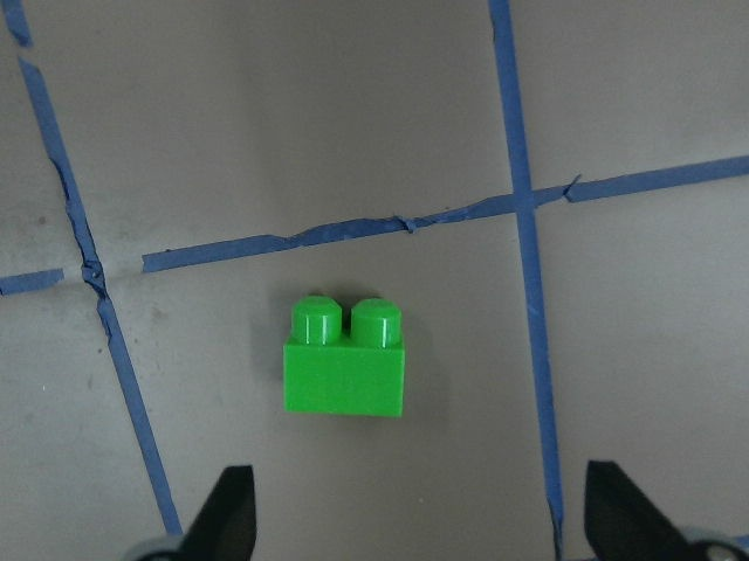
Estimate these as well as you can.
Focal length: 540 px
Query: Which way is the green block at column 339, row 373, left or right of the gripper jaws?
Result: Left
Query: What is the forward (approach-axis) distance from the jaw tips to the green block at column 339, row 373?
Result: Approximately 0.120 m
